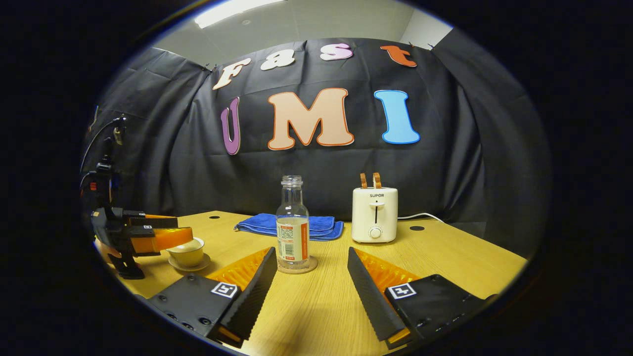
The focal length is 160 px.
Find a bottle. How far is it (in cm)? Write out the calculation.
Location: (293, 229)
Endpoints: (276, 222), (308, 221)
Size in the image = sqrt((308 - 276)^2 + (222 - 221)^2) = 32 px
Actual size ≈ 5.5 cm
Distance from the camera = focal length * actual size / size in the image = 160 * 5.5 / 32 = 27.5 cm
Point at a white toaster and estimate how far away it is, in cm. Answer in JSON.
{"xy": [374, 200], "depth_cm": 36.8}
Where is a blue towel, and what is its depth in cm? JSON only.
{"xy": [326, 230], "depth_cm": 46.3}
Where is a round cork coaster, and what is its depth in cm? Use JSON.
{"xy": [313, 262], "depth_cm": 28.6}
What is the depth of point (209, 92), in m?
0.788
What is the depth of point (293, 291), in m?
0.188
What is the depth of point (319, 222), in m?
0.534
